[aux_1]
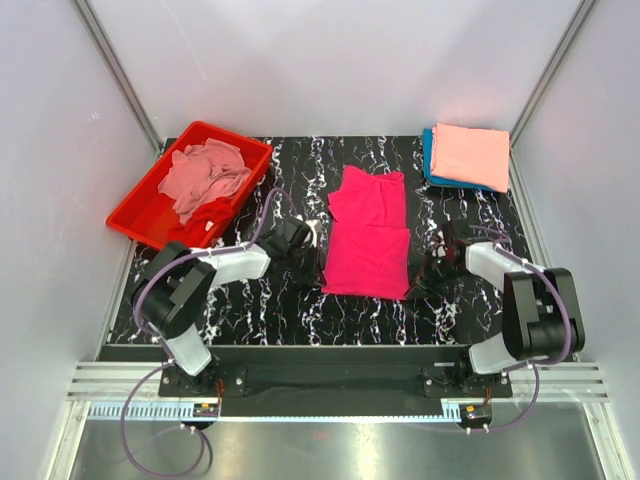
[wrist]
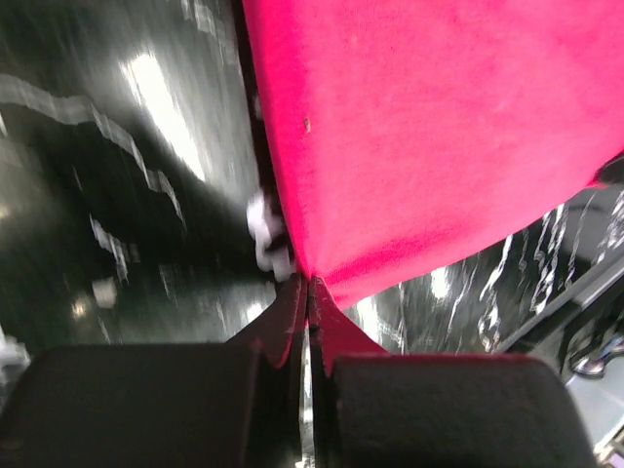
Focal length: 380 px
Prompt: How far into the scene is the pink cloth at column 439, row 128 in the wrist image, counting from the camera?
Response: about 0.156 m

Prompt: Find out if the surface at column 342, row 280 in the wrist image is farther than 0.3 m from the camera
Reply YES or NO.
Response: NO

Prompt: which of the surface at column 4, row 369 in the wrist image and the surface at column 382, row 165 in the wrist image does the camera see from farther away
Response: the surface at column 382, row 165 in the wrist image

